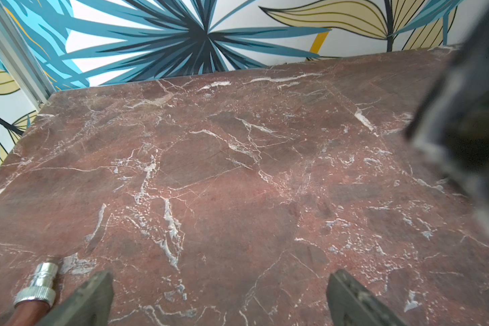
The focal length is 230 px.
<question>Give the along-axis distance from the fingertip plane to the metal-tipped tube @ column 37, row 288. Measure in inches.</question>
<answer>Estimated 1.7 inches.</answer>
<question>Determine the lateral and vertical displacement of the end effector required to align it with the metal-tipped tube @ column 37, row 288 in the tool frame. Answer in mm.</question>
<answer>Shift 135 millimeters left and 73 millimeters down.</answer>
